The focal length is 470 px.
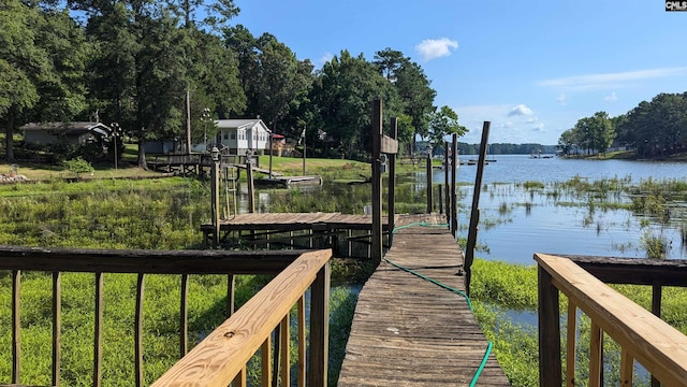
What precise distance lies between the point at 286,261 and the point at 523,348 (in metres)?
5.19

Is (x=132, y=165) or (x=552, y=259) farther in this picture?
(x=132, y=165)

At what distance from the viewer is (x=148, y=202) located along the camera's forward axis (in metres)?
22.0

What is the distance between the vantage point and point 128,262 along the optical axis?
287 centimetres

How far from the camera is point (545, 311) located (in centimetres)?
248

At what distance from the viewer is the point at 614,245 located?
45.5 ft

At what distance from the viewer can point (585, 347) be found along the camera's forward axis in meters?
6.42

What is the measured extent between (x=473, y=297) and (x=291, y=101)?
58506mm

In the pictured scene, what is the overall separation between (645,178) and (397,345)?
1705 inches

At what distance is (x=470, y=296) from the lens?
357 inches

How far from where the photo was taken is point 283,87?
6481 cm

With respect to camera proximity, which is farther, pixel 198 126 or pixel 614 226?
pixel 198 126

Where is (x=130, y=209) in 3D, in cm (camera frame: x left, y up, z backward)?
(913, -67, -2011)

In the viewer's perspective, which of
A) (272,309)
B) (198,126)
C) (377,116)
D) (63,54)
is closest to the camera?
(272,309)

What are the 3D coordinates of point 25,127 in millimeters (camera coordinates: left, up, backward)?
(29635, 6147, -43688)

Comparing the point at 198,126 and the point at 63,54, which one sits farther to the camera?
the point at 198,126

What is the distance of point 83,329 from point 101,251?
4.68 m

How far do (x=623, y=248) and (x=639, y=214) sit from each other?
7821 millimetres

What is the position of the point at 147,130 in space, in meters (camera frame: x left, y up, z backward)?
(15.93, 5.11, -38.16)

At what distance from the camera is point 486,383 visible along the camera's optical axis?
3.35m

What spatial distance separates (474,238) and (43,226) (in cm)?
1408

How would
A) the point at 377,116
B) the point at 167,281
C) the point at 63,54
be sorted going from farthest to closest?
the point at 63,54 → the point at 167,281 → the point at 377,116

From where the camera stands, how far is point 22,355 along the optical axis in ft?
18.8
